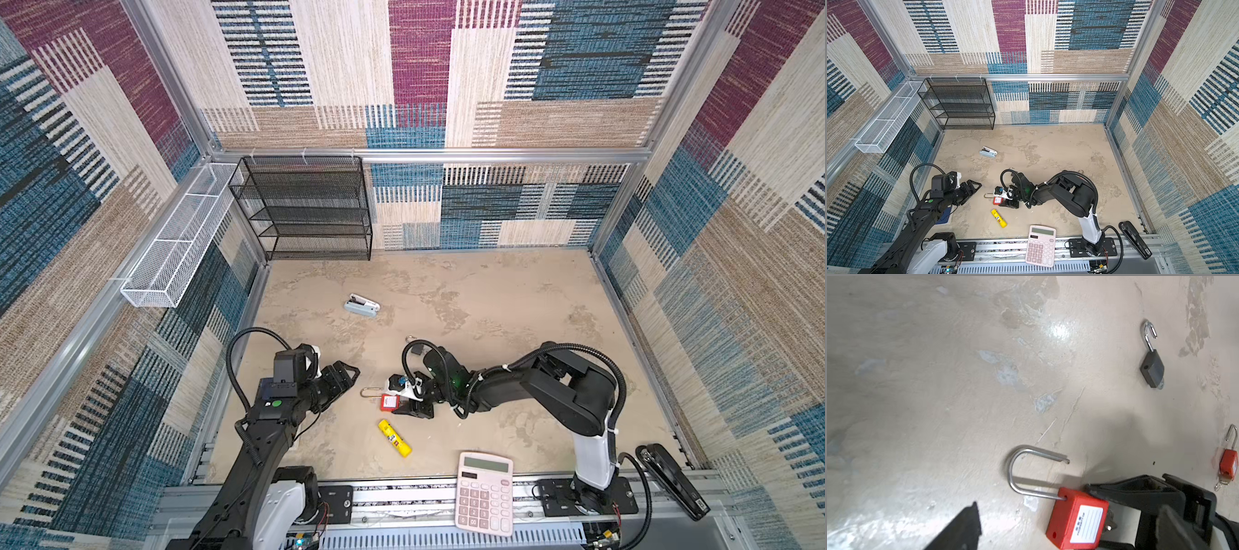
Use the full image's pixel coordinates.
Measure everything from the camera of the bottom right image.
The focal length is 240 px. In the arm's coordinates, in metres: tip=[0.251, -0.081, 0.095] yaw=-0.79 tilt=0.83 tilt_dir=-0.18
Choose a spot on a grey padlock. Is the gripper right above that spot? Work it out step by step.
Grey padlock: pixel (1151, 368)
Where the gripper would land: (979, 467)
Gap right in the picture: about 0.185 m
Gap up in the picture: about 0.063 m
Picture right, in the arm's axes = (cos(yaw), sin(yaw)) = (cos(-0.79), sin(-0.79)) = (0.704, -0.710)
Picture up, in the arm's axes = (-sin(yaw), cos(yaw)) = (0.710, 0.704)
Move = gap right * picture right + gap up * picture up = 0.185 * (0.704, -0.710) + 0.063 * (0.710, 0.704) = (0.175, -0.087) m
New position = tip + move = (0.251, -0.081) + (0.175, -0.087) = (0.426, -0.168) m
Distance to move = sqrt(0.175^2 + (-0.087)^2) = 0.195 m
Lined up (within 0.02 m)? 0.195 >= 0.02, so no
